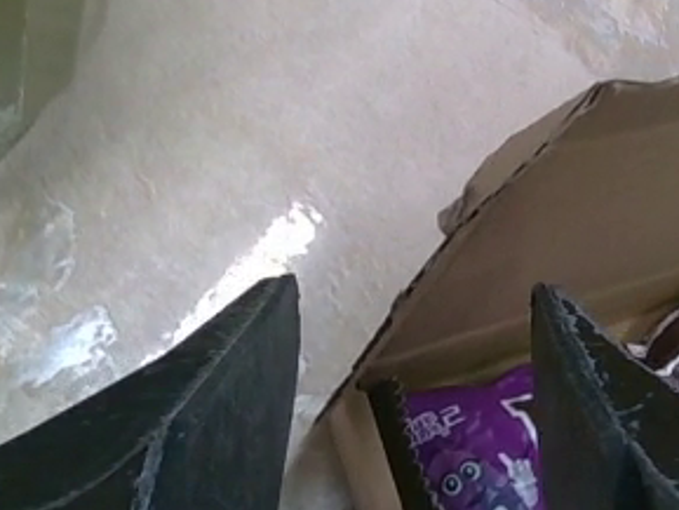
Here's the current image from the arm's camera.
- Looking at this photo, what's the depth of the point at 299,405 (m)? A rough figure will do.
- Around 0.21 m.
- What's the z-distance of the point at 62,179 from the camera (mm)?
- Maybe 213 mm.
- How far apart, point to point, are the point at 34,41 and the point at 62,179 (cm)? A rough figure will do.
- It's about 6 cm.
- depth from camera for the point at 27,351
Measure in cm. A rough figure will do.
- 20 cm, roughly.
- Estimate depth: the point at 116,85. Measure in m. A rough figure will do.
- Its depth is about 0.22 m.
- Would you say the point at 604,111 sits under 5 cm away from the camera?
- Nope.
